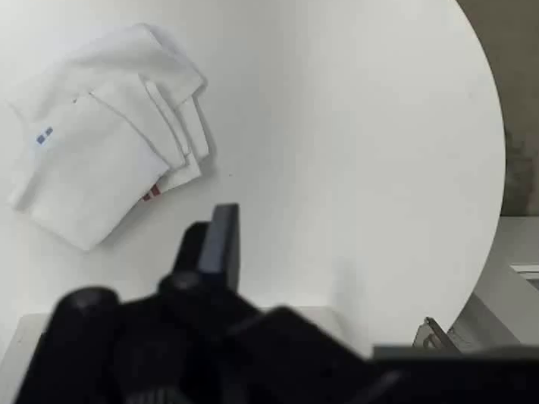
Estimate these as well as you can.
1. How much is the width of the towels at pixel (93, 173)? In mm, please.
Around 197 millimetres
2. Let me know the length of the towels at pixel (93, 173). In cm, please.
Around 29.1 centimetres
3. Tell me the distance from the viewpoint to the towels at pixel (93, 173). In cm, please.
Around 70.6 centimetres
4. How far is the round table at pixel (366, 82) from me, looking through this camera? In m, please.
Around 0.762 metres
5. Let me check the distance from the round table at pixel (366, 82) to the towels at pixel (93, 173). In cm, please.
Around 38.0 centimetres
